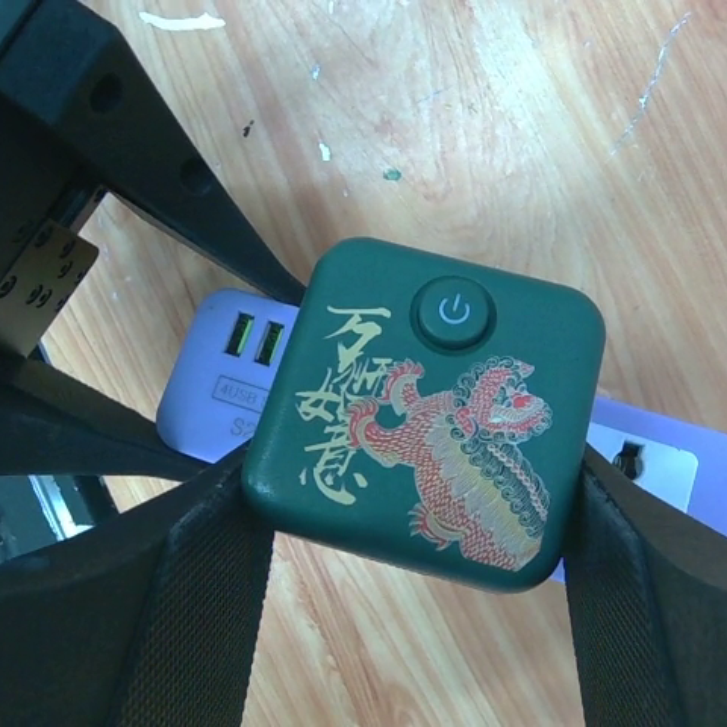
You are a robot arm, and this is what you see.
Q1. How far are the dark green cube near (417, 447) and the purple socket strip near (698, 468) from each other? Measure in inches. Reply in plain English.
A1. From the dark green cube near (417, 447) to the purple socket strip near (698, 468) it is 3in.

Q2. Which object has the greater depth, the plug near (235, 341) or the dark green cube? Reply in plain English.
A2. Seen from the camera, of the plug near (235, 341) and the dark green cube the further one is the plug.

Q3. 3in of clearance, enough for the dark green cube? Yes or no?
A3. yes

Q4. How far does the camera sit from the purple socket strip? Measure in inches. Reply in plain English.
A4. From where the picture was taken, the purple socket strip is about 6in away.

